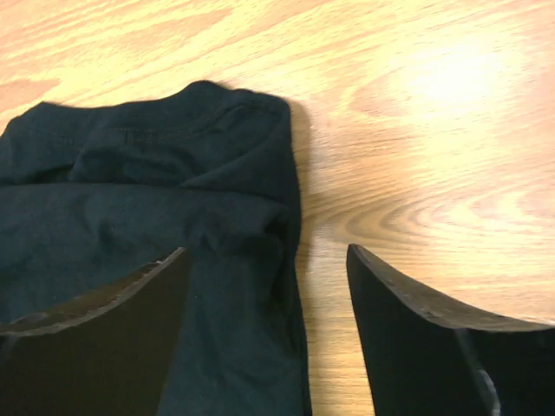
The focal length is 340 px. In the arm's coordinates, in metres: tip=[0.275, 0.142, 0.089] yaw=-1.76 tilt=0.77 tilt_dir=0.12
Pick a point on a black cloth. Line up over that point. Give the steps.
Black cloth: pixel (108, 188)
Going straight down, the gripper lands at: (296, 230)
Gap right in the image ≈ -0.103 m
Gap up in the image ≈ 0.026 m
Image right, in the arm's axes = (cos(yaw), sin(yaw)) = (cos(-1.76), sin(-1.76)) = (-0.188, -0.982)
Image up, in the arm's axes = (-sin(yaw), cos(yaw)) = (0.982, -0.188)
Move = gap right * image right + gap up * image up = -0.103 * (-0.188, -0.982) + 0.026 * (0.982, -0.188) = (0.045, 0.096) m
Target = tip + move = (0.275, 0.142) + (0.045, 0.096) = (0.320, 0.238) m
Distance to move = sqrt(0.045^2 + 0.096^2) = 0.106 m
Lined up to begin with (within 0.02 m)? 0.106 >= 0.02, so no
